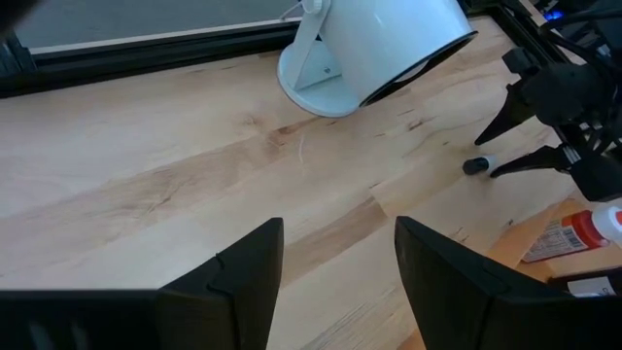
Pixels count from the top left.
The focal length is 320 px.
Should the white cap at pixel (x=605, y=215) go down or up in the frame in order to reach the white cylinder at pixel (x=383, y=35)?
up

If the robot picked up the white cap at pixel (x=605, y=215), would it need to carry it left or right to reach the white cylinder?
left

